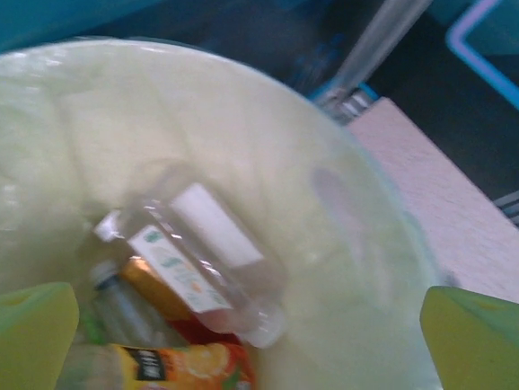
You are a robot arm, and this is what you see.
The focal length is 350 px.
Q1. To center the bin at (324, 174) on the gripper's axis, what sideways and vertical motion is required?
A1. right 4.6 cm, then down 2.5 cm

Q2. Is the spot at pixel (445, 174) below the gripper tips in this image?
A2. no

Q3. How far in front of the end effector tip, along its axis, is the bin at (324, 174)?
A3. 12.4 cm

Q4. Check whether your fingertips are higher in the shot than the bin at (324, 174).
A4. no

